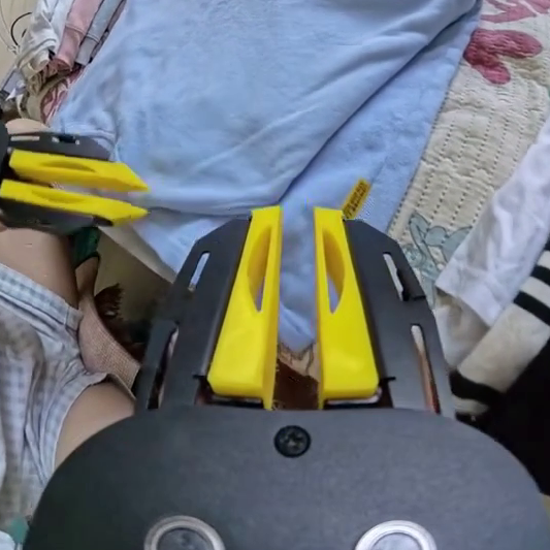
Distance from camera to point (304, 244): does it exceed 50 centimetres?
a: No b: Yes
a: No
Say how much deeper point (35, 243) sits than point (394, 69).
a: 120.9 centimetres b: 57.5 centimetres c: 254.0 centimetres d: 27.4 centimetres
d: 27.4 centimetres
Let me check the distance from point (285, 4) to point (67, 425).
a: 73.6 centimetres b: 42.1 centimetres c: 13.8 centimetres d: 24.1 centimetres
a: 73.6 centimetres
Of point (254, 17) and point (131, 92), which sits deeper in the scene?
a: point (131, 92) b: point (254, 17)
a: point (131, 92)
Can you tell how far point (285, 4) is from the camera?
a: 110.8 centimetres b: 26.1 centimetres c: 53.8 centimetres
b: 26.1 centimetres
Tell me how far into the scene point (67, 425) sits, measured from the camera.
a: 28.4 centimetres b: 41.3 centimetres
b: 41.3 centimetres
